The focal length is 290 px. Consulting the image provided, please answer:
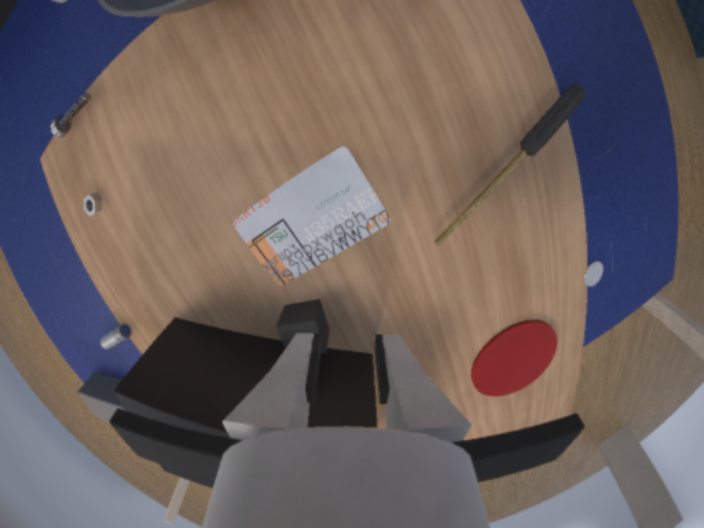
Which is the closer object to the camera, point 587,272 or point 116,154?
point 116,154

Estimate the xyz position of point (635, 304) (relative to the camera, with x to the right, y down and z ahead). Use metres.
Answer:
(0.303, 0.043, 0.196)

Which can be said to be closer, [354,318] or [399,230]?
[399,230]

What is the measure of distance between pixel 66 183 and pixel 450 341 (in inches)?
14.04

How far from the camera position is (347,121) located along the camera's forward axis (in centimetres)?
14.8

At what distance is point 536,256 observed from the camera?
0.178 meters

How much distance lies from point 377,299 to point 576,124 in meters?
0.191

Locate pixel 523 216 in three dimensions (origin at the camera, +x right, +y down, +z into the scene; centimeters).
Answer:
(11.5, -3.2, 16.7)

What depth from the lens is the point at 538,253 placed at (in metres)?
0.177

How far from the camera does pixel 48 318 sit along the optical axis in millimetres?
219

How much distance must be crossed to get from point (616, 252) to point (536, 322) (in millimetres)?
102

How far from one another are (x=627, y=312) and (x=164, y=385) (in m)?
0.413

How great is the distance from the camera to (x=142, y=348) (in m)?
0.221

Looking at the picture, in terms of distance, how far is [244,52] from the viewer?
0.425 feet

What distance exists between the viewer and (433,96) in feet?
0.461

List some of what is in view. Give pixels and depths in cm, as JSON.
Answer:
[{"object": "battery", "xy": [116, 336], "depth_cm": 19.9}, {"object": "block", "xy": [304, 321], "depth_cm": 17.0}, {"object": "coin", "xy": [593, 274], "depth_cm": 18.1}, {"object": "nut", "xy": [90, 204], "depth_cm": 16.1}, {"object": "box", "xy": [224, 370], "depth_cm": 16.6}, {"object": "screwdriver", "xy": [528, 145], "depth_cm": 13.8}]

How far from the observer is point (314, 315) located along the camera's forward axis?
0.570 ft
